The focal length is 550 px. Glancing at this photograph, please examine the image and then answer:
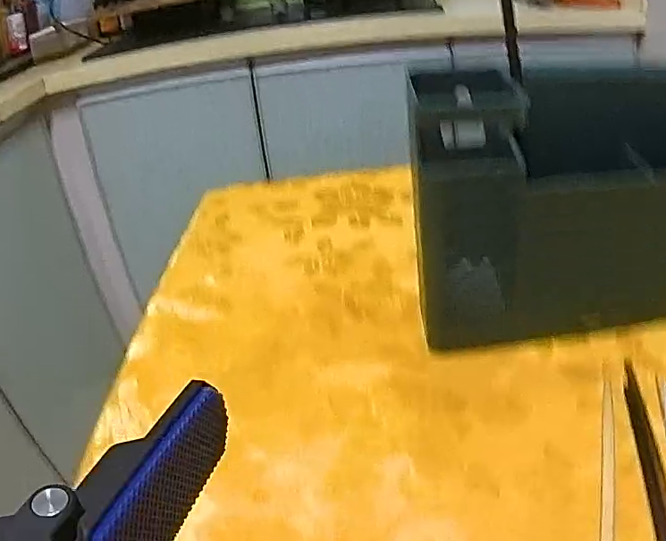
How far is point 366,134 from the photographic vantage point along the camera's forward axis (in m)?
1.010

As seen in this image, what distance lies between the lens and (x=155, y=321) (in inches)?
16.33

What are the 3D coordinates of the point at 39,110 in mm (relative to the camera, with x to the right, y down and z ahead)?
(-599, -298, 957)

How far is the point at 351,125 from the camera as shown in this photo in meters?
1.001

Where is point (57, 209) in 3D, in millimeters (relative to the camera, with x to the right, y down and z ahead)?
(-574, -113, 1033)

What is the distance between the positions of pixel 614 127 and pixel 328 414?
24.3cm

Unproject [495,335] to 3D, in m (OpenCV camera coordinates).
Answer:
(0.100, 0.042, 0.332)

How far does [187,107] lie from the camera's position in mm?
979

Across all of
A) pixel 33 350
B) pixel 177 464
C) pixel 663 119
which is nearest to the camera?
pixel 177 464

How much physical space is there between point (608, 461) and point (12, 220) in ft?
3.164

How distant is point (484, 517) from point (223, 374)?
0.190 metres

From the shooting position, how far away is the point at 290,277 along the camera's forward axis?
44.3 centimetres

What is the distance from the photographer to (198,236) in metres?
0.524

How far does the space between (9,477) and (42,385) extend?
20.7 centimetres

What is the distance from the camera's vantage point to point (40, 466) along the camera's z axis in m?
0.836

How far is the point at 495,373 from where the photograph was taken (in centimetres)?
32.1

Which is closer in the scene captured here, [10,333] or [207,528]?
[207,528]

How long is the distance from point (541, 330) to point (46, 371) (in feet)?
3.010

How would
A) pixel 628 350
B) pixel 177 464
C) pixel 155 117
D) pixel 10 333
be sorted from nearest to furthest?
pixel 177 464
pixel 628 350
pixel 10 333
pixel 155 117

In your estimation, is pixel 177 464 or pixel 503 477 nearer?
pixel 177 464

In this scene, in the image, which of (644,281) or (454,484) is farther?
(644,281)

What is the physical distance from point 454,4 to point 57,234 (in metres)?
0.932

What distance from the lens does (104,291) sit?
1211 mm
